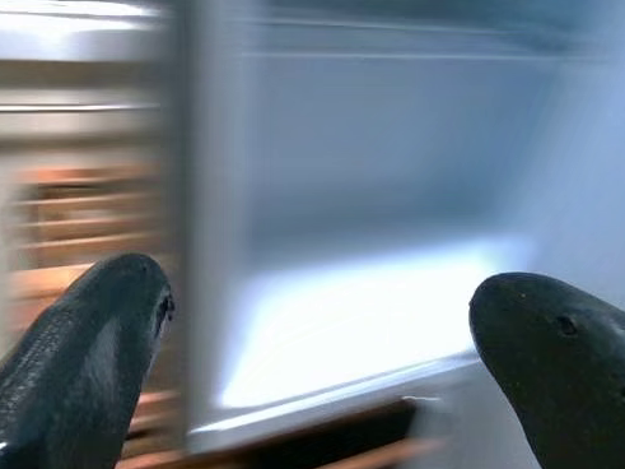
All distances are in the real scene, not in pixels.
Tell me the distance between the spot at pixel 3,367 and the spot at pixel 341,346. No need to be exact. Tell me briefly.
Just about 330 mm.
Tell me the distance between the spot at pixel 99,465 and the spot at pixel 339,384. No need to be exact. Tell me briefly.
Just about 304 mm.
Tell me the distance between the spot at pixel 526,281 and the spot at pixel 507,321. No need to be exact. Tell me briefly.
Just about 8 mm.
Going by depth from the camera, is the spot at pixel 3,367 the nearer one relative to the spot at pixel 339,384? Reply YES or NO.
YES.
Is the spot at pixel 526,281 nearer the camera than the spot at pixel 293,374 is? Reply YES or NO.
YES.
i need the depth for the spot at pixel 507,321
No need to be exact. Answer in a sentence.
I'd estimate 91 mm.
